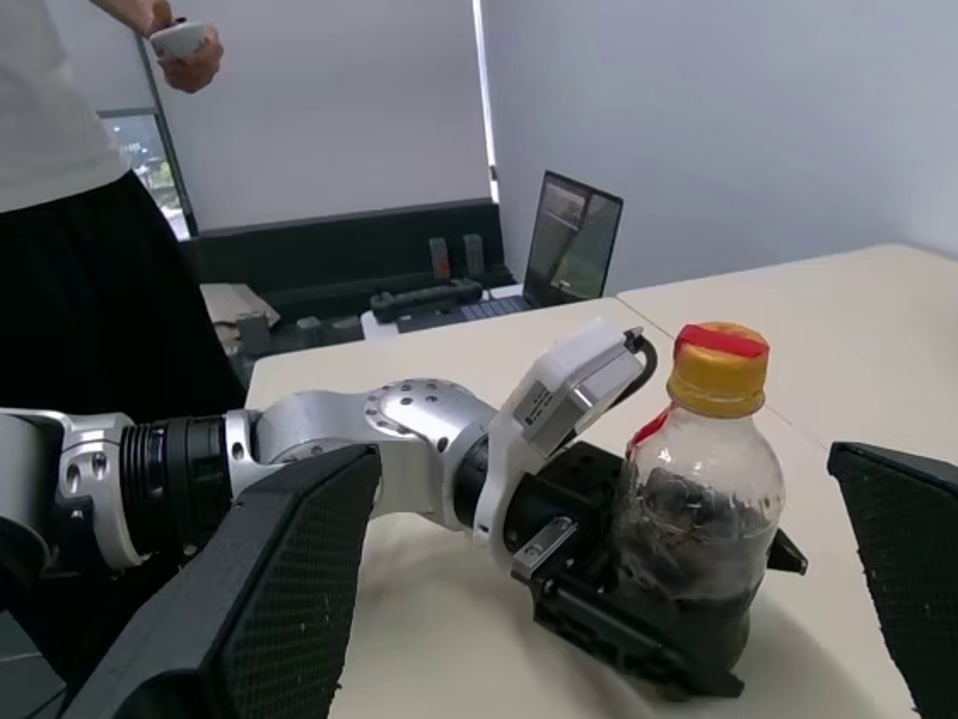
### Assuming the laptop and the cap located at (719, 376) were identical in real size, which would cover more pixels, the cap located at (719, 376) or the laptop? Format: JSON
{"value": "the cap"}

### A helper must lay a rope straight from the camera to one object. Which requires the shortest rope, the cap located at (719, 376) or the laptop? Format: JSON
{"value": "the cap"}

